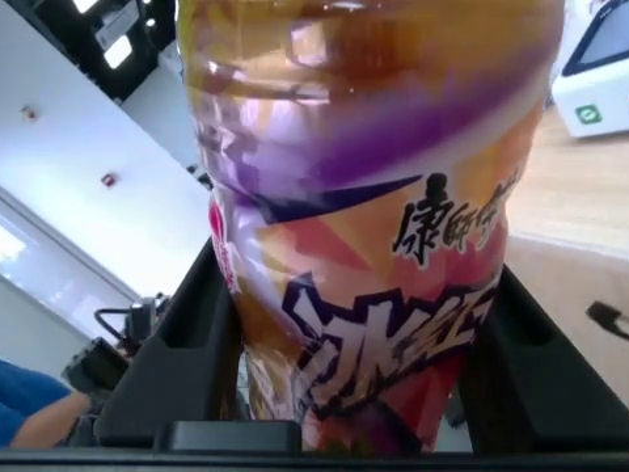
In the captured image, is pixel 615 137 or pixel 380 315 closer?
pixel 380 315

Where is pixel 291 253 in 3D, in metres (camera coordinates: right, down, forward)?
(-0.004, 0.003, 0.069)

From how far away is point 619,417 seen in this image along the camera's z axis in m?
0.07

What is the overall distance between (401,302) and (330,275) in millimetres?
13

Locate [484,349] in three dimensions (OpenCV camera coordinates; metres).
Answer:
(0.034, 0.023, 0.086)

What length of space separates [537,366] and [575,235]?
0.28 meters

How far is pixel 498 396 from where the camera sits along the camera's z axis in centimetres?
7.8

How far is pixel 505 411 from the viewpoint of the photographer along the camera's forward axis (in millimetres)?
76

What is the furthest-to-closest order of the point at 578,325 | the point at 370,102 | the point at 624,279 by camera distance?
the point at 578,325
the point at 624,279
the point at 370,102

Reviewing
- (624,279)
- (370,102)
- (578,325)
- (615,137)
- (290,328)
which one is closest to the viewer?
(370,102)

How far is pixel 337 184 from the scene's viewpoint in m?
0.06

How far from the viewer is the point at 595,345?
44.7 centimetres

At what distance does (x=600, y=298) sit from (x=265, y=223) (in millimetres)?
355

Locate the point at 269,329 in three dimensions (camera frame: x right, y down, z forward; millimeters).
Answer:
(-9, 18, 81)

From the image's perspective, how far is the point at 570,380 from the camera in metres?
0.07

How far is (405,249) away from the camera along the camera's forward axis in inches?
2.63

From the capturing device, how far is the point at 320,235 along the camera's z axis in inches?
2.58

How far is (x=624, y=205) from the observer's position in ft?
0.96

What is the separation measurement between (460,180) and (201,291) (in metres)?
0.06

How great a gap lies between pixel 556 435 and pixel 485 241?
31mm

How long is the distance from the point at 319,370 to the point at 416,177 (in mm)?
41

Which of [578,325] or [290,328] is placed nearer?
[290,328]
